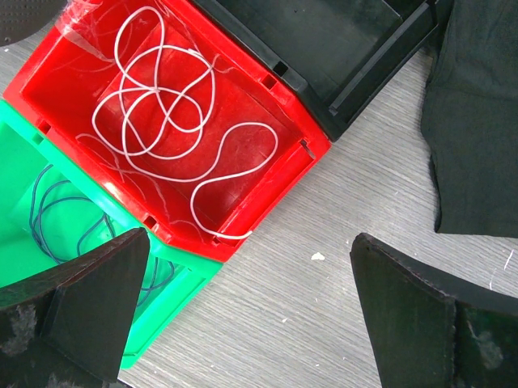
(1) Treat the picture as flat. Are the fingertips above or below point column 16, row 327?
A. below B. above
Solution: B
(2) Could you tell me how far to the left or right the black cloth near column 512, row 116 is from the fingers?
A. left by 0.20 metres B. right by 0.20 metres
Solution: B
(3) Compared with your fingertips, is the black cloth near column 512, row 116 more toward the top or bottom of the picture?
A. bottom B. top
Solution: B
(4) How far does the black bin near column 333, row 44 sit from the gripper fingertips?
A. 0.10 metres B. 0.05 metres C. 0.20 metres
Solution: C
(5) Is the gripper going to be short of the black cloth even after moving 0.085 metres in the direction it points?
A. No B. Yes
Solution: B
